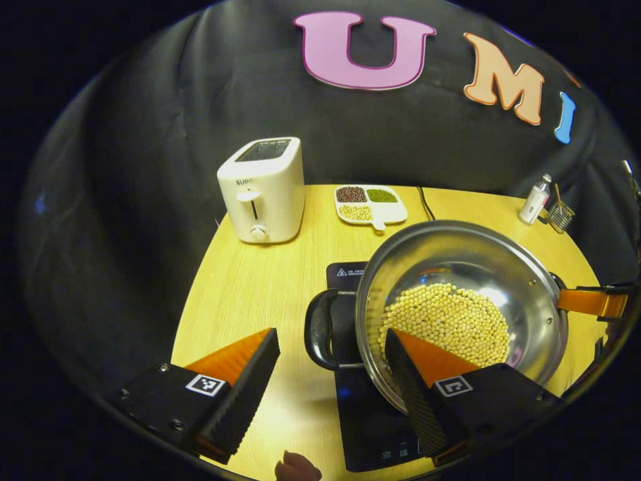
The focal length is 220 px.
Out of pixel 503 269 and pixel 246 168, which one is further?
pixel 246 168

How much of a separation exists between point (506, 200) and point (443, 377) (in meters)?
0.758

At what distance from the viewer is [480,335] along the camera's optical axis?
0.576 feet

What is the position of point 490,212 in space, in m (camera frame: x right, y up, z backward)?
(0.478, 0.095, -0.459)

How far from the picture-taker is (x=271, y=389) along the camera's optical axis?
192mm

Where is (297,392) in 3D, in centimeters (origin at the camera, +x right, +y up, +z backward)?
(-3.1, -20.3, -19.1)

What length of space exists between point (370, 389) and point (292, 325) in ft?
0.461

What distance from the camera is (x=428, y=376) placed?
0.236 feet

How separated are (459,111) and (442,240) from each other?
41.4 cm

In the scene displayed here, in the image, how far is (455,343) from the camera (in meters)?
0.176

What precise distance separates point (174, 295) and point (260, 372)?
24.48 inches

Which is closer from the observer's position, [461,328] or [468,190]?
[461,328]

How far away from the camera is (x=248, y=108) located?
1.234ft

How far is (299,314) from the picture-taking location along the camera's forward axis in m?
0.277

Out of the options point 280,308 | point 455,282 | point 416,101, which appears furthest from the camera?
point 416,101

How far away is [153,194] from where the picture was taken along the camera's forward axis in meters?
0.403

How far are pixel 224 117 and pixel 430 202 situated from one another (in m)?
0.560

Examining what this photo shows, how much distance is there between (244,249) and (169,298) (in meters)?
0.398

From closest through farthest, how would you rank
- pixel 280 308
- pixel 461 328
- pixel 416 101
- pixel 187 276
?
pixel 461 328, pixel 280 308, pixel 416 101, pixel 187 276

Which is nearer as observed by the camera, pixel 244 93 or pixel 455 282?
pixel 455 282

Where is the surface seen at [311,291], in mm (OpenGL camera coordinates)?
(-14, -86, -307)

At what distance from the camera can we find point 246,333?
0.831 ft

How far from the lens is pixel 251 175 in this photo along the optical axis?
0.934 feet
